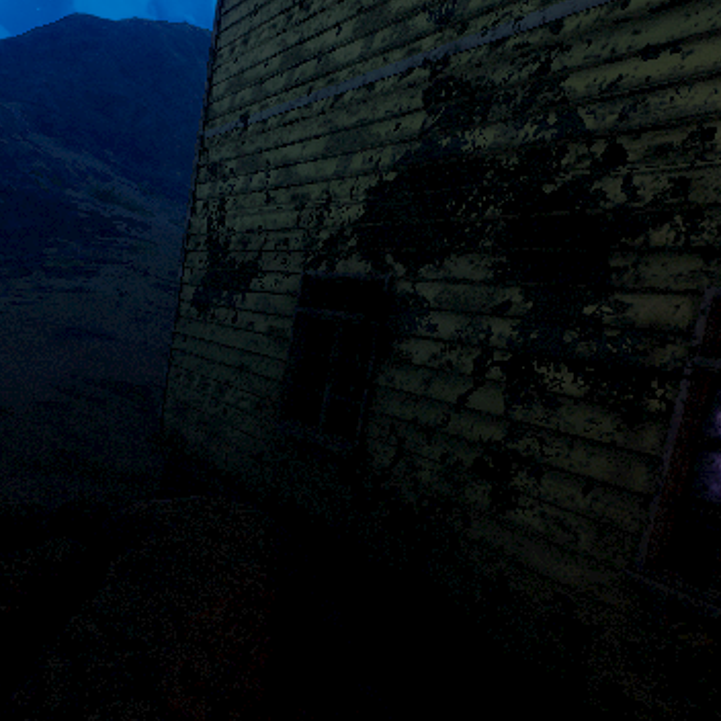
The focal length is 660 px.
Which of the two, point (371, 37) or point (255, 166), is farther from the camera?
point (255, 166)

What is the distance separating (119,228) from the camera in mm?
27015

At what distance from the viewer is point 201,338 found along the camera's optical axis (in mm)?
8359

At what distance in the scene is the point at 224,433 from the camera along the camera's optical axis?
7512 mm

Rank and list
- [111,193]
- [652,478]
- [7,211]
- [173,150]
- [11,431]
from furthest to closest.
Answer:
[173,150] → [111,193] → [7,211] → [11,431] → [652,478]

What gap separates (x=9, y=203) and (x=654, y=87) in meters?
28.2

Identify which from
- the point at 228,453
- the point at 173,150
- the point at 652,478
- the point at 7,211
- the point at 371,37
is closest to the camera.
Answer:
the point at 652,478

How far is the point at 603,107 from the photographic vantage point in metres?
3.97

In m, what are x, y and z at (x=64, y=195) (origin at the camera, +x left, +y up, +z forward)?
(12.16, 6.54, 29.34)

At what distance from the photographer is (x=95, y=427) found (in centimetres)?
1311

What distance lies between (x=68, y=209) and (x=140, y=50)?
25.3 m

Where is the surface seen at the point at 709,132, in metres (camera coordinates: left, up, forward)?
(-1.78, 1.13, 3.40)

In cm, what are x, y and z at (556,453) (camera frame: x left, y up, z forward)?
(-117, -57, 379)

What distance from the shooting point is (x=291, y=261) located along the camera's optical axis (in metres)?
6.75

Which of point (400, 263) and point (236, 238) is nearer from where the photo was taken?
point (400, 263)

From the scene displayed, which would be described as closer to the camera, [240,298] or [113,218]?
[240,298]

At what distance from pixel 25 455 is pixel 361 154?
811 cm

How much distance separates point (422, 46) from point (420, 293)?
1977 millimetres

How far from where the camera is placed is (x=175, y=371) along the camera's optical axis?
8973 millimetres

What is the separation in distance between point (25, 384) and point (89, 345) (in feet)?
10.0

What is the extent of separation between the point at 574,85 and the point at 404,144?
5.38 feet

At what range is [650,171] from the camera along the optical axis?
3615mm

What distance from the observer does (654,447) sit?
330 centimetres
